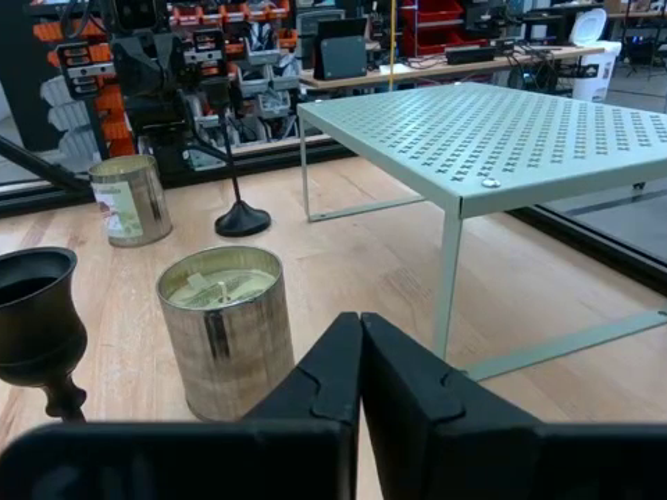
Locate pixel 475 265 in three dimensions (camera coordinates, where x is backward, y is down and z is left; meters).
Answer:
(-0.422, 0.015, -0.130)

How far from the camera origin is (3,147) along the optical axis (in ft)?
1.951

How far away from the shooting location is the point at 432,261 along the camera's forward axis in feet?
1.418

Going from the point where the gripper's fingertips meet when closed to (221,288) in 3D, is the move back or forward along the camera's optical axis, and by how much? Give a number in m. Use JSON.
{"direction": "forward", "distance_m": 0.175}

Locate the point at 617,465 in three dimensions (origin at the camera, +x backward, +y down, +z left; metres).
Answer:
(-0.036, 0.017, -0.022)

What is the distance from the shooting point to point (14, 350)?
10.8 cm

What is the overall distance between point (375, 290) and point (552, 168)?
186mm

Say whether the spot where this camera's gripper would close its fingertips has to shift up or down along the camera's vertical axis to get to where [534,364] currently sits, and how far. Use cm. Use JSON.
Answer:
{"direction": "down", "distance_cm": 5.6}

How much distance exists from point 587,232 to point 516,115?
6.03 inches

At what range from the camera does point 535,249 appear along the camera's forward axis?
17.40 inches

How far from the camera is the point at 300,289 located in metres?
0.403

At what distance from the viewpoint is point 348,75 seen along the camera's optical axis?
2254 millimetres

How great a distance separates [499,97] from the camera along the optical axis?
1.417 ft

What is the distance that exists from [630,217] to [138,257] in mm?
2561

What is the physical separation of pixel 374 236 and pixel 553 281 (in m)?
0.178

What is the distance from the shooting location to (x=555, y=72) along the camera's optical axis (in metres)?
2.801

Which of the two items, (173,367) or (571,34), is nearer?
(173,367)

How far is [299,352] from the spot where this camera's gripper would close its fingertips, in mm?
227

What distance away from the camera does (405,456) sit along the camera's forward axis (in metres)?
0.069

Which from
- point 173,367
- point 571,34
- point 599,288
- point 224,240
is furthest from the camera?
point 571,34

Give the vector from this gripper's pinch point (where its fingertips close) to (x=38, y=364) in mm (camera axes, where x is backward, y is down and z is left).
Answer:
(-2, 10, 81)

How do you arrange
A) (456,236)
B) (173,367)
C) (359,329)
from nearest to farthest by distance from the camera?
(359,329)
(456,236)
(173,367)

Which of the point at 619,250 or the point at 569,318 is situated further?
the point at 619,250

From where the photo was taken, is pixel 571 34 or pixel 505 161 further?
pixel 571 34

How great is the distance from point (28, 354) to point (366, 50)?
248.2 cm

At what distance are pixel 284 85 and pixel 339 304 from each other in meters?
2.104

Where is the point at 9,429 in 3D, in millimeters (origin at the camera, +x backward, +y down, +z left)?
(-276, 115, 208)
